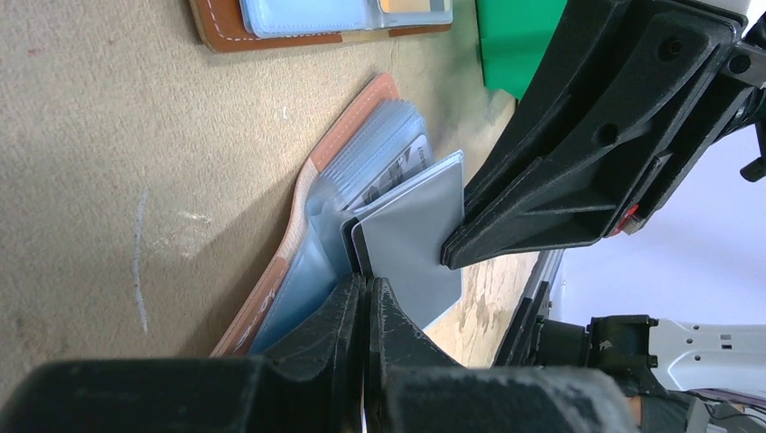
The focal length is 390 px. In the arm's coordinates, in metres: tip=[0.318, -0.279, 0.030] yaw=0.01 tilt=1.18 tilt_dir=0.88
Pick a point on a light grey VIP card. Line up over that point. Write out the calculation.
Light grey VIP card: pixel (400, 234)
Going straight down, the gripper lands at: (329, 277)
Gap right in the picture ≈ 0.008 m
Gap up in the picture ≈ 0.019 m
Picture right, in the arm's axes = (cos(yaw), sin(yaw)) = (cos(0.01), sin(0.01)) = (1.000, 0.010)
Picture up, in the arm's axes = (-sin(yaw), cos(yaw)) = (-0.010, 1.000)
Move = gap right × picture right + gap up × picture up = 0.008 × (1.000, 0.010) + 0.019 × (-0.010, 1.000) = (0.008, 0.019) m
New position = tip + move = (0.318, -0.279) + (0.008, 0.019) = (0.326, -0.260) m
Distance to move = √(0.008² + 0.019²) = 0.021 m
Lined up before the move (within 0.02 m)? 0.021 ≥ 0.02, so no
